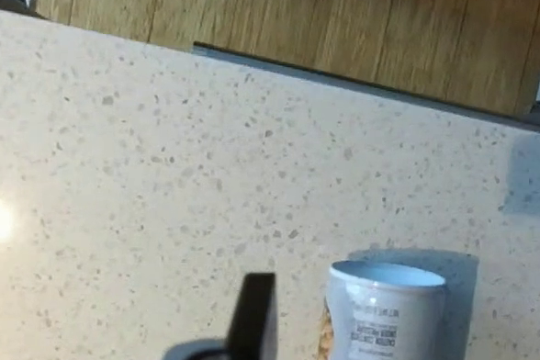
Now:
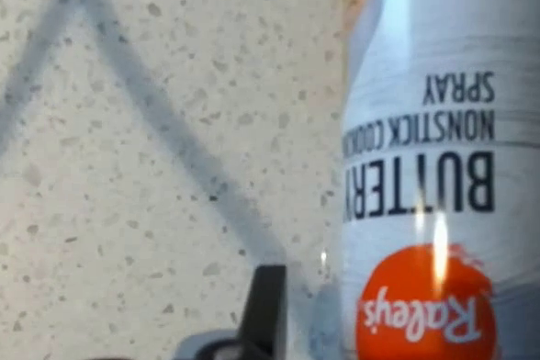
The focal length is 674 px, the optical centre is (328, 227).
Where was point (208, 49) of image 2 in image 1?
out of view
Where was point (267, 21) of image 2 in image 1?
out of view
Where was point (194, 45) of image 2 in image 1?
out of view
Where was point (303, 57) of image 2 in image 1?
out of view
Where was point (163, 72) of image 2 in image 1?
out of view
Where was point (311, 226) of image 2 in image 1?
out of view
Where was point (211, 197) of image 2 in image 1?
out of view
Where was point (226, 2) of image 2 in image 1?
out of view
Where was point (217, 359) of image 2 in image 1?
on the gripper
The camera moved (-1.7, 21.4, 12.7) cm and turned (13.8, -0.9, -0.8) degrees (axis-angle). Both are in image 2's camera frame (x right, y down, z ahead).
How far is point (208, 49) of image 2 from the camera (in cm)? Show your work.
In image 1: out of view, so can't triangulate
Depth ≈ 19.3 cm
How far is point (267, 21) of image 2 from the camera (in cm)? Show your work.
In image 1: out of view, so can't triangulate
Depth ≈ 19.5 cm
